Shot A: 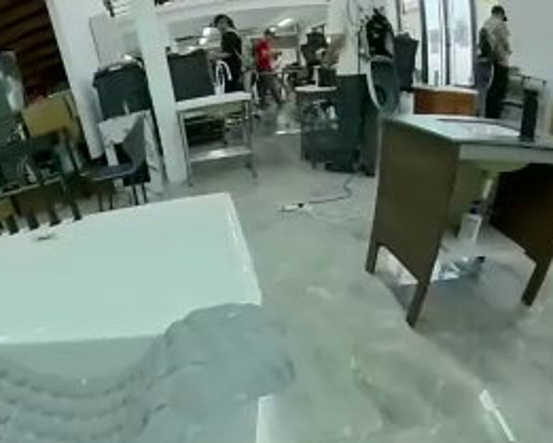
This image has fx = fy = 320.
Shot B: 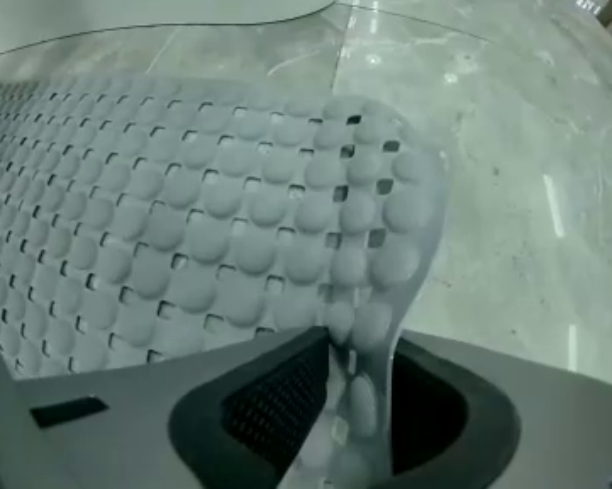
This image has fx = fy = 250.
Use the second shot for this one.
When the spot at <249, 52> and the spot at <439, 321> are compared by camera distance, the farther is the spot at <249, 52>.
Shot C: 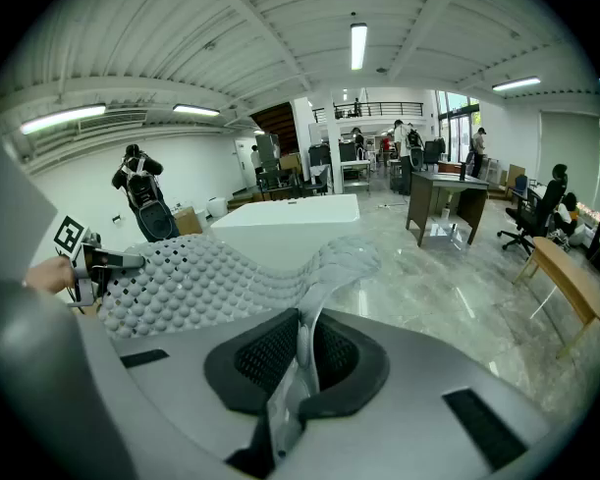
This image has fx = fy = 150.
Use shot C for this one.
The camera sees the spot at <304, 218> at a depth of 1.2 meters.
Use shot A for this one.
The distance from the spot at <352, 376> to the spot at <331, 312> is 0.4 meters.
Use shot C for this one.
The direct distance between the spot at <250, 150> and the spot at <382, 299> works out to 6.8 meters.
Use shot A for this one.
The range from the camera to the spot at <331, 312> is 1.5 meters.
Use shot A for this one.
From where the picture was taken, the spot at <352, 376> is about 1.1 meters away.
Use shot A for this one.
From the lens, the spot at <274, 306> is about 1.5 meters away.
